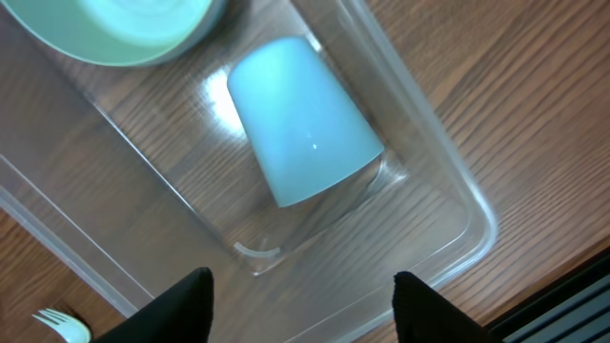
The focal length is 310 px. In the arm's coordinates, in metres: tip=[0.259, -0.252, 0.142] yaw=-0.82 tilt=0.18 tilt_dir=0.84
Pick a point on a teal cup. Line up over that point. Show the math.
Teal cup: at (315, 139)
Going straight down, the gripper lands at: (306, 195)
Error right in the picture ≈ 0.005 m
Error up in the picture ≈ 0.030 m
Picture right, in the arm's axes = (cos(yaw), sin(yaw)) = (cos(-0.82), sin(-0.82)) = (0.682, -0.731)
Picture up, in the arm's axes = (-sin(yaw), cos(yaw)) = (0.731, 0.682)
Move = error right × picture right + error up × picture up = 0.005 × (0.682, -0.731) + 0.030 × (0.731, 0.682) = (0.025, 0.017) m
Target = tip + move = (0.259, -0.252) + (0.025, 0.017) = (0.284, -0.235) m
Length of the move = √(0.025² + 0.017²) = 0.030 m
Lined up already (within 0.02 m)? 0.030 ≥ 0.02, so no
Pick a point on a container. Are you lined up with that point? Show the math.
Container: at (134, 189)
Going straight down, the gripper lands at: (306, 195)
Error right in the picture ≈ -0.140 m
Error up in the picture ≈ -0.025 m
Picture right, in the arm's axes = (cos(yaw), sin(yaw)) = (cos(-0.82), sin(-0.82)) = (0.682, -0.731)
Picture up, in the arm's axes = (-sin(yaw), cos(yaw)) = (0.731, 0.682)
Move = error right × picture right + error up × picture up = -0.140 × (0.682, -0.731) + (-0.025) × (0.731, 0.682) = (-0.114, 0.085) m
Target = tip + move = (0.259, -0.252) + (-0.114, 0.085) = (0.145, -0.167) m
Length of the move = √((-0.114)² + 0.085²) = 0.142 m
Lined up (within 0.02 m)? 0.142 ≥ 0.02, so no
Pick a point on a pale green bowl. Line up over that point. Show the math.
Pale green bowl: at (111, 32)
Going straight down, the gripper lands at: (306, 195)
Error right in the picture ≈ -0.122 m
Error up in the picture ≈ 0.088 m
Picture right, in the arm's axes = (cos(yaw), sin(yaw)) = (cos(-0.82), sin(-0.82)) = (0.682, -0.731)
Picture up, in the arm's axes = (-sin(yaw), cos(yaw)) = (0.731, 0.682)
Move = error right × picture right + error up × picture up = -0.122 × (0.682, -0.731) + 0.088 × (0.731, 0.682) = (-0.019, 0.149) m
Target = tip + move = (0.259, -0.252) + (-0.019, 0.149) = (0.240, -0.103) m
Length of the move = √((-0.019)² + 0.149²) = 0.150 m
Lined up already (within 0.02 m)? 0.150 ≥ 0.02, so no
